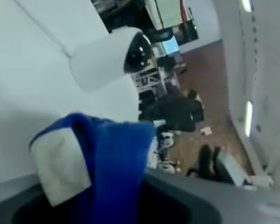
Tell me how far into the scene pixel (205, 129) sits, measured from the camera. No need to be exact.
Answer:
approx. 540 centimeters
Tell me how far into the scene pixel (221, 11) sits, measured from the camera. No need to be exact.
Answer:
approx. 309 centimeters
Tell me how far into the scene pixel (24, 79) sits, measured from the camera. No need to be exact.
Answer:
approx. 12 centimeters
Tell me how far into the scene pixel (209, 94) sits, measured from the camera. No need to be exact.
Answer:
approx. 585 centimeters
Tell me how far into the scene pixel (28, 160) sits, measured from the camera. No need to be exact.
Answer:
approx. 11 centimeters
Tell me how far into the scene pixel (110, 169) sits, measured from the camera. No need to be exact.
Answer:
approx. 8 centimeters
